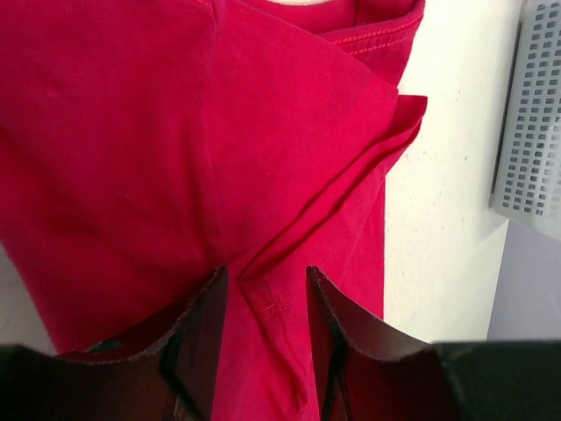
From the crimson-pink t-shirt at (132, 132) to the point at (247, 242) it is 66 mm.
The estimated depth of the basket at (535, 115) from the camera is 416 mm.
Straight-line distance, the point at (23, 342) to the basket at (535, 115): 524 mm.
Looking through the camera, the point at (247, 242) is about 152 mm away.
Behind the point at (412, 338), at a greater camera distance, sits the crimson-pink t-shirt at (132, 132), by 36 mm.
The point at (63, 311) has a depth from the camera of 107 mm.
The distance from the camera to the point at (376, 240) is 237 mm.
